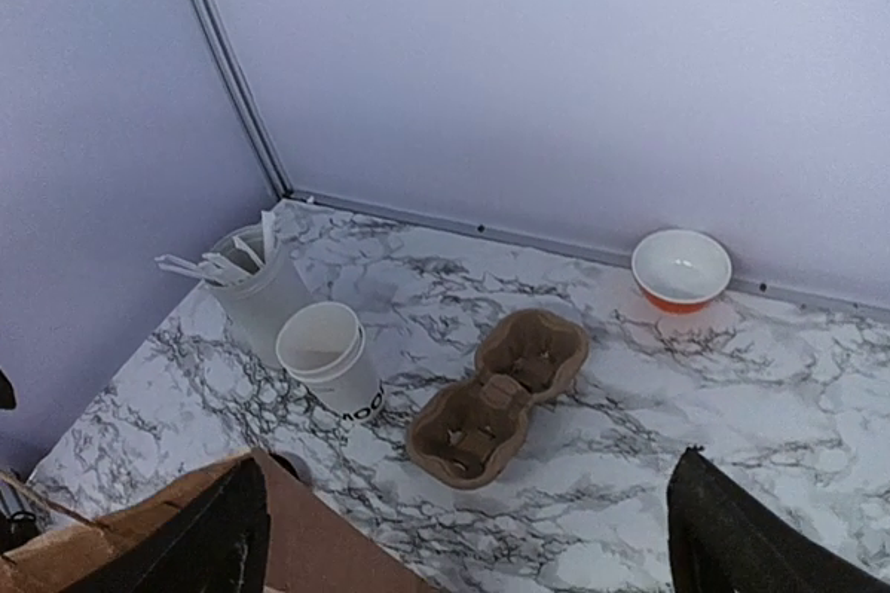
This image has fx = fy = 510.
Looking from the camera, should the label 'the lidless white cup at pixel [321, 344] is on the right of the brown pulp cup carrier' be rejected?
Yes.
In the horizontal range covered by the lidless white cup and the brown pulp cup carrier, is the brown pulp cup carrier at the left or right end?
Right.
